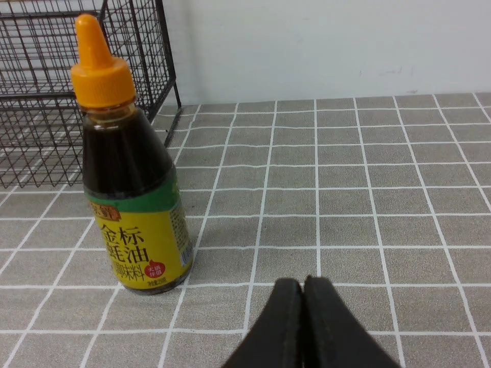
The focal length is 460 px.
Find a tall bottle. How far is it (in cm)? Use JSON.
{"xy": [128, 167], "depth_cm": 27.3}
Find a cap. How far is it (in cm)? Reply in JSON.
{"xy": [101, 75], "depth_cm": 25.2}
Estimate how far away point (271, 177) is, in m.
0.448
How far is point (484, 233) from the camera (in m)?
0.377
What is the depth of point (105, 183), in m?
0.272
